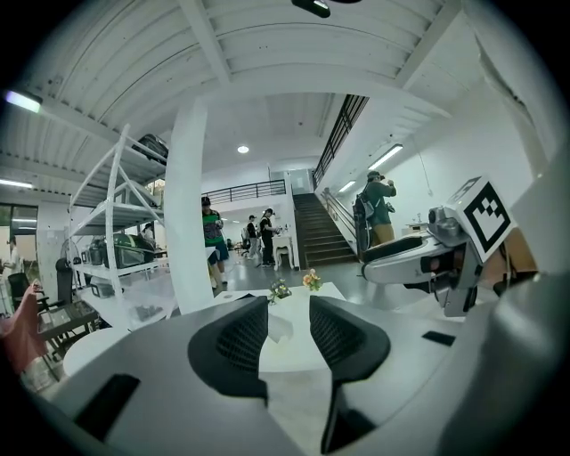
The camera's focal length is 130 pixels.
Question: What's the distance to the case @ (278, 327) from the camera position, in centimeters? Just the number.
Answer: 48.1

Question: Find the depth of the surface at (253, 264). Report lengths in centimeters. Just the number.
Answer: 369.7

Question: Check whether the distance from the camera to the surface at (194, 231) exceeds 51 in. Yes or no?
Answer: No.

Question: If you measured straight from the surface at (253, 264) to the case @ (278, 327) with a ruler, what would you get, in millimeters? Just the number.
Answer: 3389

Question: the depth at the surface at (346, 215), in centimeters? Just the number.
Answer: 338.8

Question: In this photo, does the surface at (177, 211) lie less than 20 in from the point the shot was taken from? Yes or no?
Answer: No.

